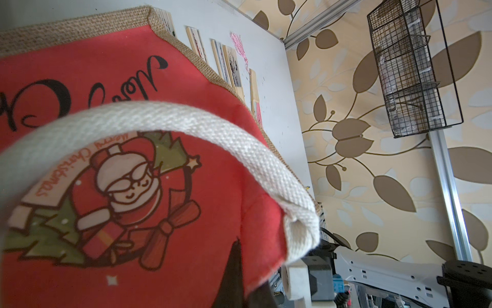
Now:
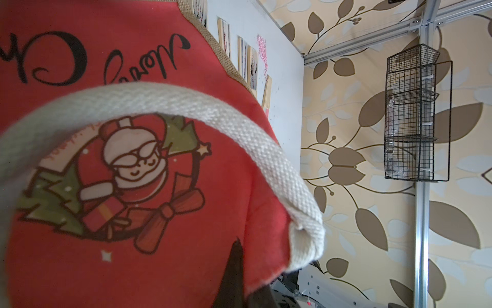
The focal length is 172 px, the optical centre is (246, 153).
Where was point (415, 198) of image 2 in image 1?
[432, 150]
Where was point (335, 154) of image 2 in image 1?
[338, 129]
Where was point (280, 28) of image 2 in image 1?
[252, 19]
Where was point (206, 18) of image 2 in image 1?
[173, 30]
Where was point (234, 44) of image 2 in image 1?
[208, 48]
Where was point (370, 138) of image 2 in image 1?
[370, 102]
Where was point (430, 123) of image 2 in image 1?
[429, 68]
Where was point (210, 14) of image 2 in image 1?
[176, 24]
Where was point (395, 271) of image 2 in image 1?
[429, 230]
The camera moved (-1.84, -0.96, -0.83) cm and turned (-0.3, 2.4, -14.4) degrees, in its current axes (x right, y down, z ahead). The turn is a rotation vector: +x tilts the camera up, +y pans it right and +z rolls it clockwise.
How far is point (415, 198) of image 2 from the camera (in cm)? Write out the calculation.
In image 1: (432, 150)
Lens distortion: small
Corrected for the turn = (432, 150) rotated by (0.3, -2.4, 14.4) degrees = (412, 193)
Disparity in y = 193 - 198 = -5 px, too small to triangulate
Estimated depth: about 56.7 cm
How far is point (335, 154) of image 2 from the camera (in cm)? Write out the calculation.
In image 1: (338, 129)
Lens distortion: small
Corrected for the turn = (338, 129) rotated by (0.3, -2.4, 14.4) degrees = (332, 151)
Disparity in x = 332 - 335 = -3 px, too small to triangulate
Estimated depth: about 74.8 cm
